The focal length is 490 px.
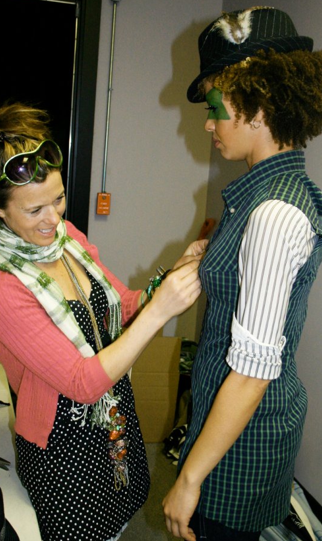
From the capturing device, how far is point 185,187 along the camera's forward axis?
3.36 meters

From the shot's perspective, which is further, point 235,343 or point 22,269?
point 22,269

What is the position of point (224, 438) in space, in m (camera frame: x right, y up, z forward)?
(0.12, -0.32, 0.90)

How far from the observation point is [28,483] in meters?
1.18

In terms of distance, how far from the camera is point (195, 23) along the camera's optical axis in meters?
3.20

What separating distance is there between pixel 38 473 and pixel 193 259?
646 millimetres

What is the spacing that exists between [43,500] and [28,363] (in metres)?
0.34

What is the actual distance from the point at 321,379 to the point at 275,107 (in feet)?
4.78

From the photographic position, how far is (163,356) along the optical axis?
2.72 metres

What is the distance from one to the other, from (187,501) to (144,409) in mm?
1842

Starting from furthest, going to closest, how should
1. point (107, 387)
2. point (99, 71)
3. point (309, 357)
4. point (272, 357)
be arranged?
1. point (99, 71)
2. point (309, 357)
3. point (107, 387)
4. point (272, 357)

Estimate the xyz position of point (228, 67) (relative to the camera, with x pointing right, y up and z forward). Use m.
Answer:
(0.14, 0.41, 1.00)

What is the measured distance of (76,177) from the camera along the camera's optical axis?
3159 millimetres

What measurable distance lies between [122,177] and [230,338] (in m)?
2.44

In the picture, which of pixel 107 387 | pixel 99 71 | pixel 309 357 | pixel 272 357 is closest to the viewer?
pixel 272 357

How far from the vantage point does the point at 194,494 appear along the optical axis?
0.95m

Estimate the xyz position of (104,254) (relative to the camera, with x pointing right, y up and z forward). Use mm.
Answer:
(-389, 106, 3336)

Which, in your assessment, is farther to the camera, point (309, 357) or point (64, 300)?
point (309, 357)

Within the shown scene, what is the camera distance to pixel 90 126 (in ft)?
10.2

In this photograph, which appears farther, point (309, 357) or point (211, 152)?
point (211, 152)

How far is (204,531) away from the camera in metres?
1.02

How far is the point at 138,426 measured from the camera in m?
1.40

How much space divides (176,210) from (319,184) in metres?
1.40
